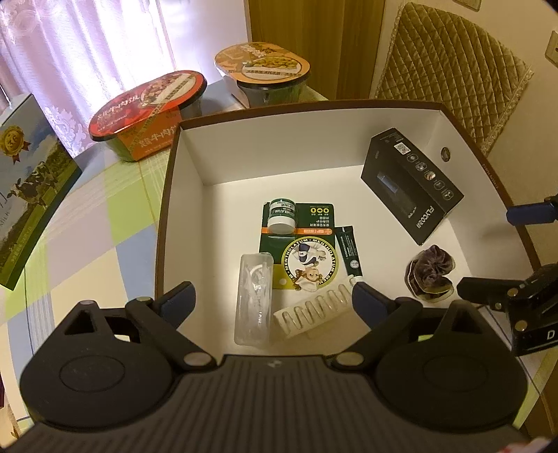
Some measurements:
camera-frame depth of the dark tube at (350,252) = 29.2 centimeters.
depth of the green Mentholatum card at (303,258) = 29.6 centimeters.
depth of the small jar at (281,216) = 29.3 centimeters.
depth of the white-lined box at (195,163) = 31.8 centimeters.
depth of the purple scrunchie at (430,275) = 23.8 centimeters.
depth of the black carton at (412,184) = 25.9 centimeters.
